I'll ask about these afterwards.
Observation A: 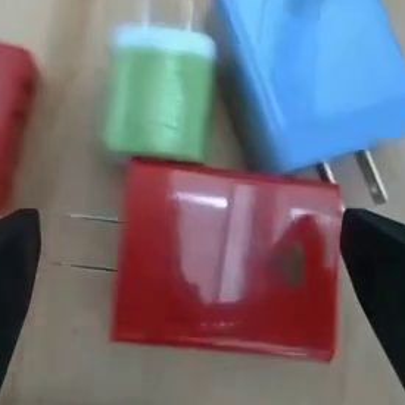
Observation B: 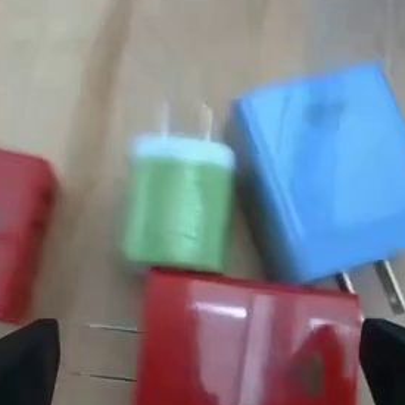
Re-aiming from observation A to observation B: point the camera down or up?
up

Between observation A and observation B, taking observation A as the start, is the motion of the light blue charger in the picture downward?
yes

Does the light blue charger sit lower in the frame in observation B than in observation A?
yes

